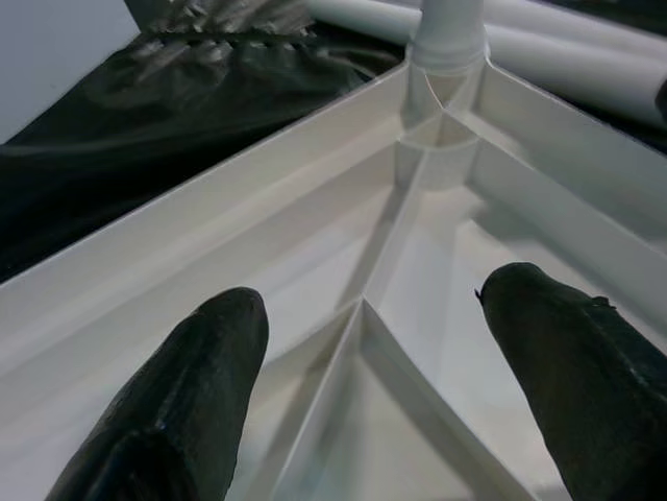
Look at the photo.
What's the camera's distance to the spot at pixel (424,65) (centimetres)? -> Roughly 23.1 cm
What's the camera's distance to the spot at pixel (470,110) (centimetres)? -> Roughly 25.0 cm
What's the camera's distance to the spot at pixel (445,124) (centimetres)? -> Roughly 23.8 cm
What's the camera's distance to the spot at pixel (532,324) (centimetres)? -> Roughly 8.4 cm
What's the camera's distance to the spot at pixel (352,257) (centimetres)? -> Roughly 21.6 cm
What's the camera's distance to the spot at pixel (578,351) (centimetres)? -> Roughly 6.9 cm
